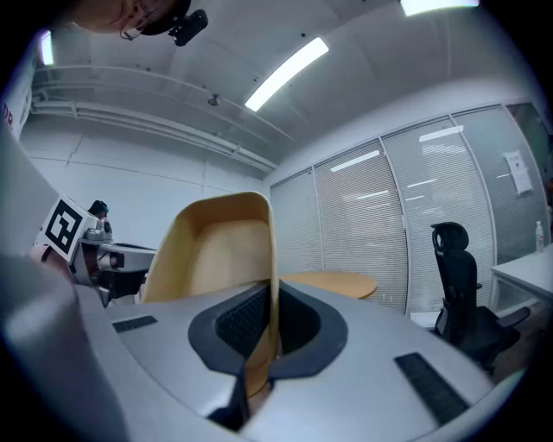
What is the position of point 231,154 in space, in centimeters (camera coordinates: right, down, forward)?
(-84.1, -116.5, 219.8)

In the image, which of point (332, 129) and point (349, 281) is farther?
point (332, 129)

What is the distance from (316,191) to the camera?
2016 mm

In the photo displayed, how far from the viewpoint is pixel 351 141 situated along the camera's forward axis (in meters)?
1.63

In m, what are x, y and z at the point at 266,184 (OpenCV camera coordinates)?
(-0.237, -0.783, 2.957)

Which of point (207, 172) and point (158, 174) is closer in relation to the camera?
point (158, 174)

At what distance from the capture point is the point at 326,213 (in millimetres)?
1859

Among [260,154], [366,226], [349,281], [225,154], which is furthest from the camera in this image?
[260,154]

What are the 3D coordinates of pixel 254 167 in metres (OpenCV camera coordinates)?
(-0.543, -1.221, 3.031)

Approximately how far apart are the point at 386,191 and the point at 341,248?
924mm

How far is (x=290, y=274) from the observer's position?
5.025 feet

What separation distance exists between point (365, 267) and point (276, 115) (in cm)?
309.1

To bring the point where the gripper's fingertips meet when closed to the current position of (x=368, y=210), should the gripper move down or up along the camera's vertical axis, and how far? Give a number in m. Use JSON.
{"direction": "up", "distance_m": 0.151}

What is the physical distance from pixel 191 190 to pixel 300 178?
1.94 meters

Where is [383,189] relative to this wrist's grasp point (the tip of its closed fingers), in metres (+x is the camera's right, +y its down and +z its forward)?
(1.297, -0.401, 1.204)

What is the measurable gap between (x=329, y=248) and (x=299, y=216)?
2.451 feet

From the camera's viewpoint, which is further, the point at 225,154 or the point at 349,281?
the point at 225,154

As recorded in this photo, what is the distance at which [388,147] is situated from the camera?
124.8 cm

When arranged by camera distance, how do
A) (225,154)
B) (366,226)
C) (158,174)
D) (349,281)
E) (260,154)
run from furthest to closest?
(260,154) → (225,154) → (158,174) → (366,226) → (349,281)

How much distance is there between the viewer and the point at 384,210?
1.29m

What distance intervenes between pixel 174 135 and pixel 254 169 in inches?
72.44

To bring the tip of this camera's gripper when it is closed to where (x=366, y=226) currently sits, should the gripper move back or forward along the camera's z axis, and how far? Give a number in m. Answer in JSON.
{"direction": "forward", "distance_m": 1.324}

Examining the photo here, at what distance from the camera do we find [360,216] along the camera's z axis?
4.912ft

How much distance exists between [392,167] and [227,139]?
9.633 feet

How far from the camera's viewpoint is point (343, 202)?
66.27 inches

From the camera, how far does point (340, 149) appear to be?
1.75 meters

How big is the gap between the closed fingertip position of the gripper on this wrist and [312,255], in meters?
2.00
